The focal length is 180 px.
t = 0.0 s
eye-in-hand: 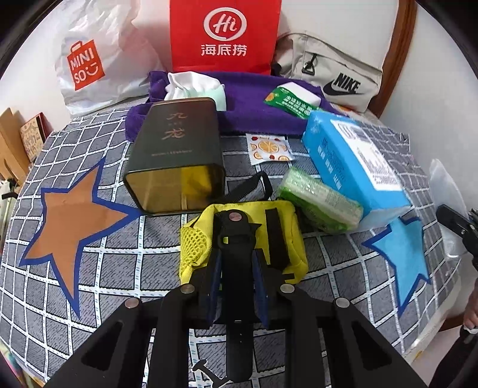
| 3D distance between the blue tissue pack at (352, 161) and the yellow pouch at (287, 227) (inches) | 4 |
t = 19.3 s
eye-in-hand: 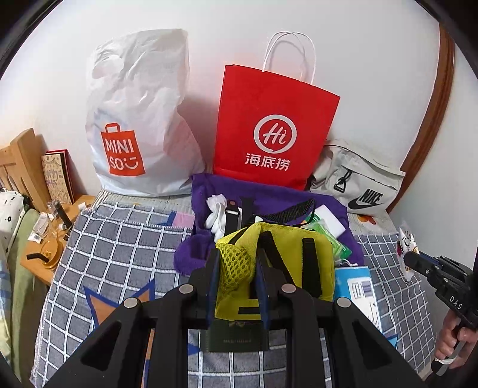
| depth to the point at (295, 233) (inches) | 6 |
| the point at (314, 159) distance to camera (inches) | 15 |
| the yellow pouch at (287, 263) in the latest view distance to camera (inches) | 5 |
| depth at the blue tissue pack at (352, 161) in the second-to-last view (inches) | 6 |
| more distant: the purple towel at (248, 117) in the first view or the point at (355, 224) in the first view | purple towel at (248, 117) in the first view |
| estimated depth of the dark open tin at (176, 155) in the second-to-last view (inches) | 5 |
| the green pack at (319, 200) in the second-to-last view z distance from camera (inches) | 5 |
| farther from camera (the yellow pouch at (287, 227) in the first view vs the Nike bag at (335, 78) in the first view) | Nike bag |
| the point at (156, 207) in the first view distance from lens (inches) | 6 |
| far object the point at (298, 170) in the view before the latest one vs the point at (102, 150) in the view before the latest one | point at (102, 150) in the view before the latest one |
